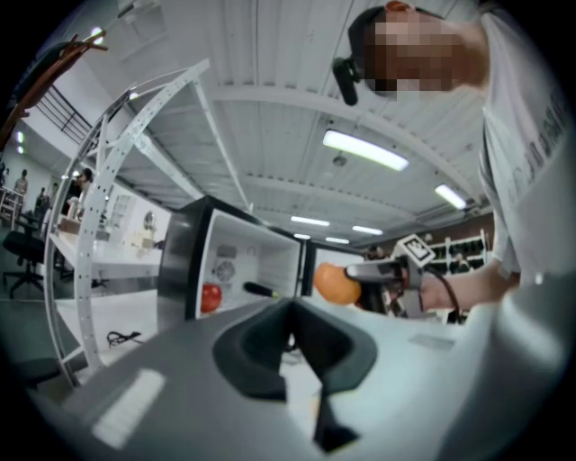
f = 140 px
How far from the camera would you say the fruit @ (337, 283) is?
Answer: 0.20 m
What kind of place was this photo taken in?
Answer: A large indoor workshop or lab
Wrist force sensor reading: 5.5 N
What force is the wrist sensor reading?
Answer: The wrist force sensor reads 5.5 N.
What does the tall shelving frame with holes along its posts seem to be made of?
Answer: The shelving frame seems to be made of metal.
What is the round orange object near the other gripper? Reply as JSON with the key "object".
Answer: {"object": "orange fruit"}
